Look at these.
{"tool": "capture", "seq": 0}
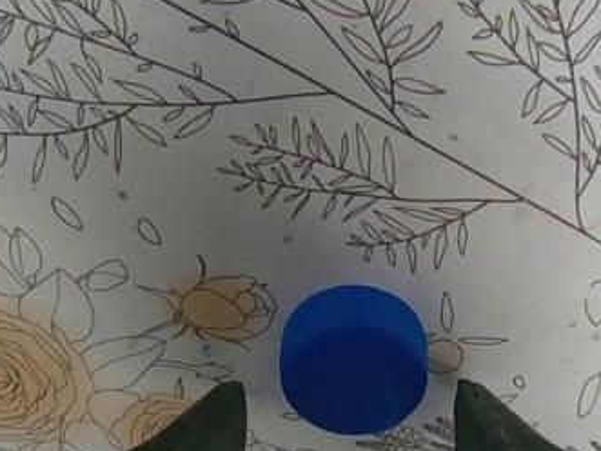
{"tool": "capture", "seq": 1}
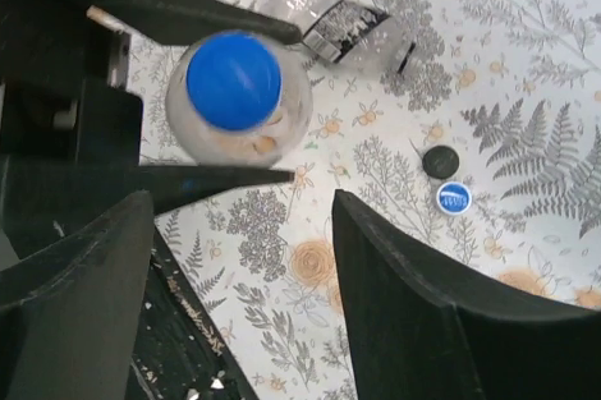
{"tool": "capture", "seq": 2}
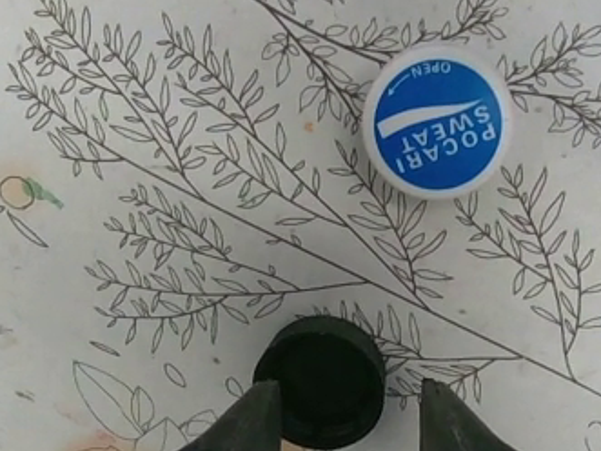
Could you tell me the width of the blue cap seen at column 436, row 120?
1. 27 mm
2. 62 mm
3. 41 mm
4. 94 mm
1
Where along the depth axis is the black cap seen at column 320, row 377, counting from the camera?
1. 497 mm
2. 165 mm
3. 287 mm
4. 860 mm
2
